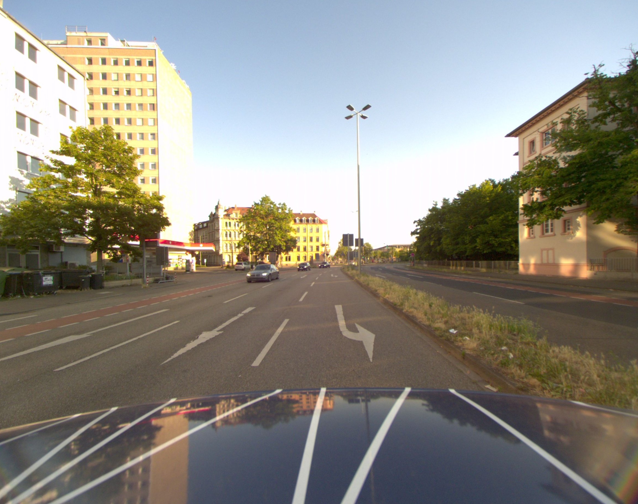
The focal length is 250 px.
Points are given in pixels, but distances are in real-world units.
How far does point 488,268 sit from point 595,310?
22.1m

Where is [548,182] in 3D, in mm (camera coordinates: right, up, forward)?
(13409, 4054, 14535)

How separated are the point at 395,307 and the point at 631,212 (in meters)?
18.2

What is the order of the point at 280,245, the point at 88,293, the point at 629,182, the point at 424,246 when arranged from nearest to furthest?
the point at 629,182 < the point at 88,293 < the point at 424,246 < the point at 280,245

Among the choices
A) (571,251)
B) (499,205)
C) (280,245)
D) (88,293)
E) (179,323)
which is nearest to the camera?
(179,323)

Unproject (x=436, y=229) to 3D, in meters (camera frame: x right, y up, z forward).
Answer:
(16.69, 3.15, 35.11)

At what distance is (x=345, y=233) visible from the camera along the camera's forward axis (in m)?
55.2

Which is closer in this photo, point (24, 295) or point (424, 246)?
point (24, 295)

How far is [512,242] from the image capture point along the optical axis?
26.4 m

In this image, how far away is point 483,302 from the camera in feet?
30.1

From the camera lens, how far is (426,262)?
5282 centimetres

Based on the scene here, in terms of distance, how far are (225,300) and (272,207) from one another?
49.5 metres

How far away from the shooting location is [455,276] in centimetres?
2409

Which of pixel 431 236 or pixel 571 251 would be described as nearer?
pixel 571 251

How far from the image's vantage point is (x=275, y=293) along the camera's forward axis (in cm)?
1292

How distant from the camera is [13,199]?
17.7m

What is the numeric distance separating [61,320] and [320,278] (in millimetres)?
17464

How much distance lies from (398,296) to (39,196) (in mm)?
21547

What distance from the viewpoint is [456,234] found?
101ft

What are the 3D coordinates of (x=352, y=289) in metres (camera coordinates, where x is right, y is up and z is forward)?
(1.87, -2.11, 13.77)

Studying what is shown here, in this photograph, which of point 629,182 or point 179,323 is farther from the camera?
point 629,182

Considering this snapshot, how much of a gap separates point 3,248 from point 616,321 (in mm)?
26905

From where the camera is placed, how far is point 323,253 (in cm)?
7499
